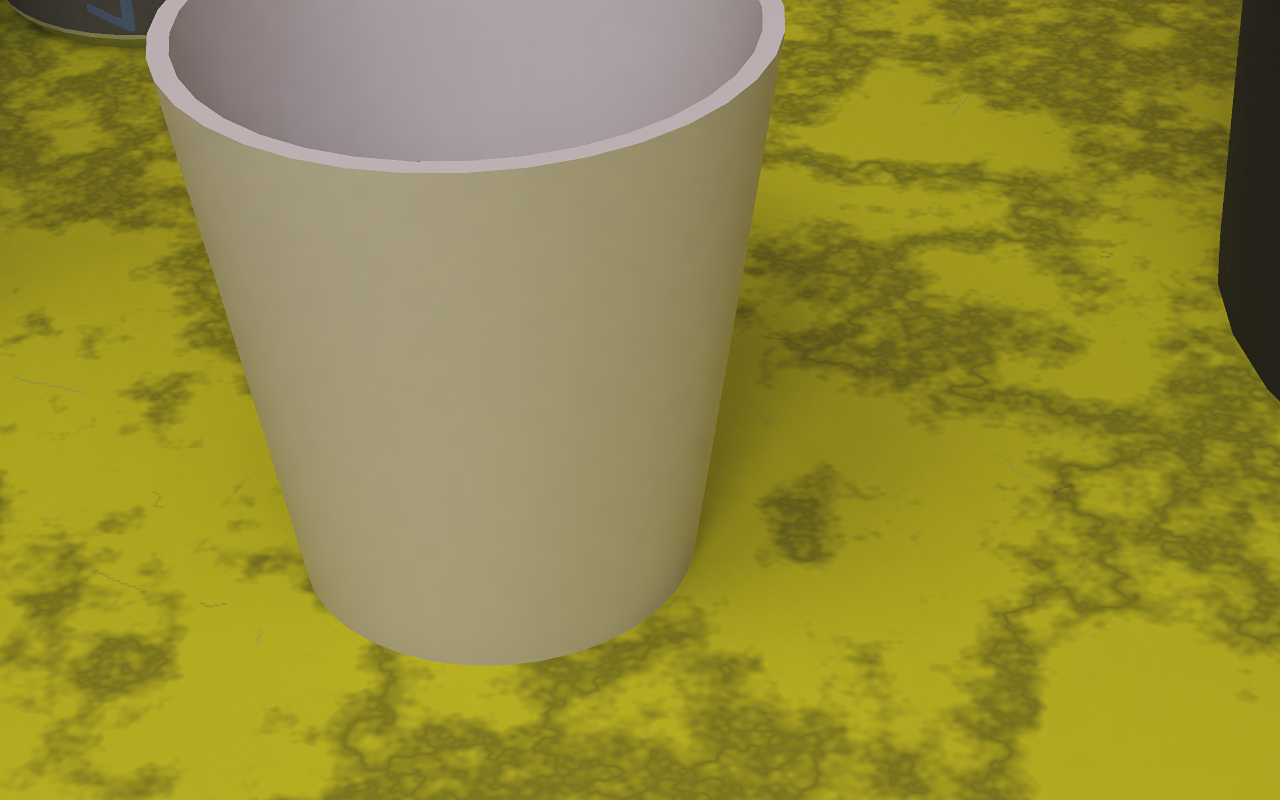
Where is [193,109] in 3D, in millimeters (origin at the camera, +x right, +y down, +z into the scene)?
(-56, -37, 313)

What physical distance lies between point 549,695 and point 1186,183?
187mm

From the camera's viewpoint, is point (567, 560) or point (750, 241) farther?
point (750, 241)

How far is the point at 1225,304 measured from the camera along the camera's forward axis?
434mm

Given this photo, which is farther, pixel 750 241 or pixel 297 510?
pixel 750 241

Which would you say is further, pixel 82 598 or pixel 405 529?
pixel 82 598

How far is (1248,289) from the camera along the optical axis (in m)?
0.42

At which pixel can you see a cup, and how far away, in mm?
[479,301], 312 mm

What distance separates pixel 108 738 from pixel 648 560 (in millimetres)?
80

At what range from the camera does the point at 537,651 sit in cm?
35.7

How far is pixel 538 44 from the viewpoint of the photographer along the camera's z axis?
1.230ft

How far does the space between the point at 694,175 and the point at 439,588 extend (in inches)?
2.88

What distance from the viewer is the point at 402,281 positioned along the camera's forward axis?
0.31 m

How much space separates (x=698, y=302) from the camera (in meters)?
0.33

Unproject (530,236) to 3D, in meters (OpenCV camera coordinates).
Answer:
(-0.014, -0.020, 0.306)

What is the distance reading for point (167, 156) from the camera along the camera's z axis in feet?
1.60

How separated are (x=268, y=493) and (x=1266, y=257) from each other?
0.17m

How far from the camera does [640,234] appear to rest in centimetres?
31.3
